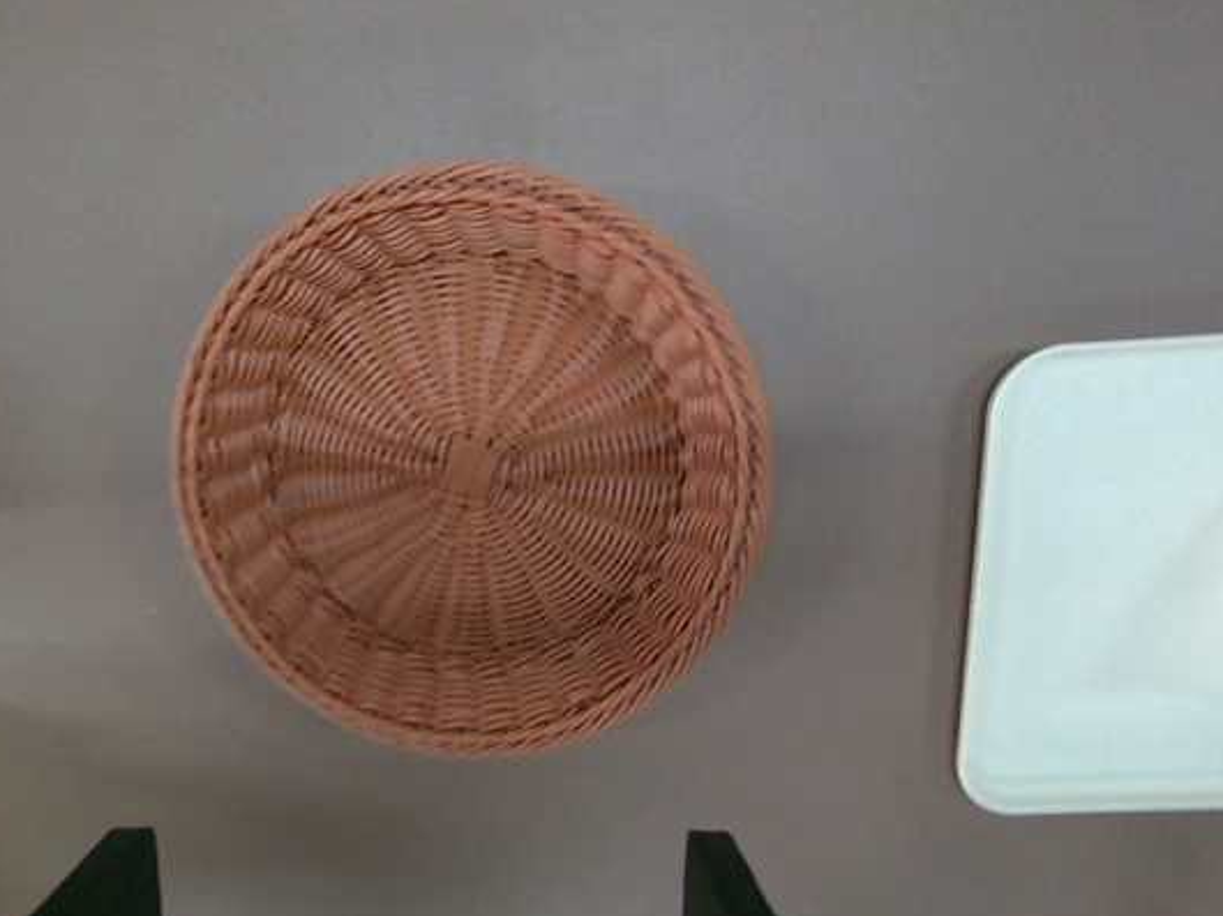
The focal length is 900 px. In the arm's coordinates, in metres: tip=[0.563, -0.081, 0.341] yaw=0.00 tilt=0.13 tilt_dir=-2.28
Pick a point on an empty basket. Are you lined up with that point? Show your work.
Empty basket: at (469, 458)
Going straight down, the gripper lands at: (519, 495)
Error right in the image ≈ -0.026 m
Error up in the image ≈ 0.020 m
Image right, in the arm's axes = (cos(yaw), sin(yaw)) = (cos(0.00), sin(0.00)) = (1.000, 0.000)
Image up, in the arm's axes = (-sin(yaw), cos(yaw)) = (0.000, 1.000)
Move = error right × image right + error up × image up = -0.026 × (1.000, 0.000) + 0.020 × (0.000, 1.000) = (-0.026, 0.020) m
New position = tip + move = (0.563, -0.081) + (-0.026, 0.020) = (0.537, -0.061) m
Distance to move = √((-0.026)² + 0.020²) = 0.033 m
Lined up (within 0.02 m)? 0.033 ≥ 0.02, so no
